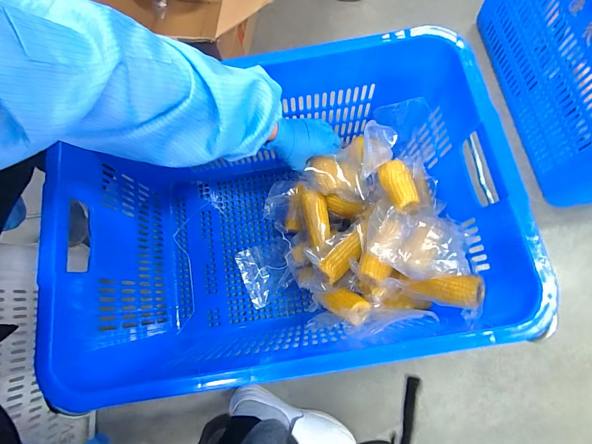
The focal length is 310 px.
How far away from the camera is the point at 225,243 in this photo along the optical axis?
0.68 meters

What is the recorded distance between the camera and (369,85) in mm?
522

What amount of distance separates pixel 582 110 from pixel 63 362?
87.7cm

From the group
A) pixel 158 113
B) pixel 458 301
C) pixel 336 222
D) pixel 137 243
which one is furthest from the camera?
pixel 336 222

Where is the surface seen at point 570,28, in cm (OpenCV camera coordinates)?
(48.1, -33.9, 53.7)

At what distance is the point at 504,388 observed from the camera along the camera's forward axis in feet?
1.96

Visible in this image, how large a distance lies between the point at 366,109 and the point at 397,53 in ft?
0.43

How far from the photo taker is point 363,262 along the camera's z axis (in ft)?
1.53

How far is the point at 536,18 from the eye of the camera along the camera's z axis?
0.61 m

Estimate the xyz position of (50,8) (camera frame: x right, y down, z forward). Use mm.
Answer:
(-204, -177, 255)

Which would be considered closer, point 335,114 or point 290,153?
point 290,153

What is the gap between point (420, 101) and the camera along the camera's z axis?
21.44 inches

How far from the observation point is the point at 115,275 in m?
0.50

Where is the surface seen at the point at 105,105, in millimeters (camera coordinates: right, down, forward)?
(-173, -106, 279)

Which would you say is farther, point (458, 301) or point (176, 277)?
point (176, 277)

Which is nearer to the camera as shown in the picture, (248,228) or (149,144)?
(149,144)

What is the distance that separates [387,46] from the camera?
17.68 inches

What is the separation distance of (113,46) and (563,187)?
0.79 m

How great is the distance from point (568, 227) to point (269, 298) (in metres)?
0.67

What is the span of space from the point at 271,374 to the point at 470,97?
1.444ft

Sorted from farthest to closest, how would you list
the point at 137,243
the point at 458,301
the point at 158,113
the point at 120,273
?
the point at 137,243 → the point at 120,273 → the point at 458,301 → the point at 158,113

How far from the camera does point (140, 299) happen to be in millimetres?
546

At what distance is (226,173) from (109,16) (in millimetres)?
438
